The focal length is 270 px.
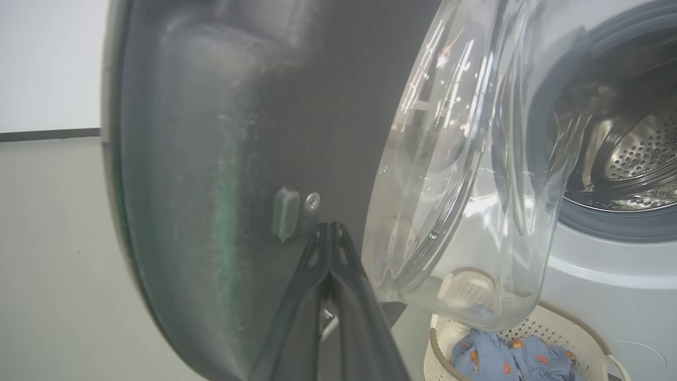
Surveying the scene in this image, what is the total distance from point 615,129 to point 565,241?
12.70 inches

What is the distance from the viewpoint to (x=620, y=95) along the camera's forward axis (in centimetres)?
52.6

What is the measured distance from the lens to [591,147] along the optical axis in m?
0.595

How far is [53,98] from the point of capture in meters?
0.601

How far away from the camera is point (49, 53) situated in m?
0.556

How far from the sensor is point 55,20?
0.522 metres

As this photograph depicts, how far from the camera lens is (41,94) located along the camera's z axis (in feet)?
1.947

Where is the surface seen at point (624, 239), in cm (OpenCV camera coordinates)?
(45.2, 7.8, 41.2)

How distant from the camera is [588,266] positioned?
45.7 centimetres

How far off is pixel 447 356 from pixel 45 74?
106.9cm

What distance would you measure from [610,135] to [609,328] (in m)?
0.401

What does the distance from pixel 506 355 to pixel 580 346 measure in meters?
0.134

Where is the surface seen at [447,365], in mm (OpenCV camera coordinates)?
(163, 261, 405)

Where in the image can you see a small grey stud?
(285, 213)

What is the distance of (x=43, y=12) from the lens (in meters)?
0.513
